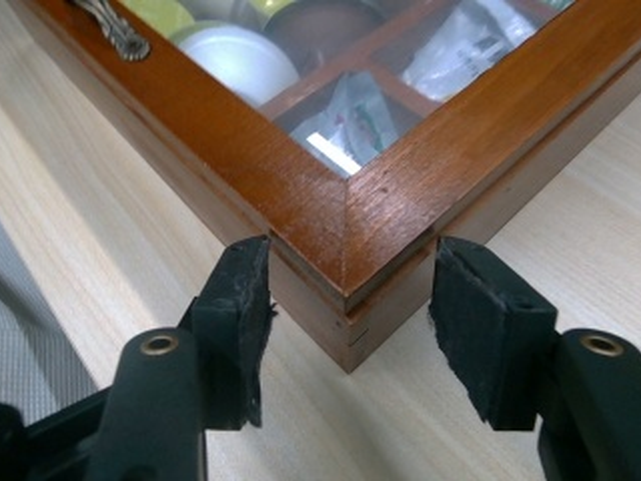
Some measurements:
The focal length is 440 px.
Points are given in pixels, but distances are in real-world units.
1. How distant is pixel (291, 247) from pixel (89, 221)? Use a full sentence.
In the real scene, pixel (89, 221) and pixel (291, 247) are separated by 12.2 cm, point to point.
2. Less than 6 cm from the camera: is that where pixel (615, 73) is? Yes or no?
no
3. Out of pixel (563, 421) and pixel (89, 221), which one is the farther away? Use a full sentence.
Ranking pixel (563, 421) and pixel (89, 221) by depth, the farther comes out as pixel (89, 221).
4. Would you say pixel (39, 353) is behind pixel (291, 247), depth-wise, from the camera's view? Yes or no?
yes
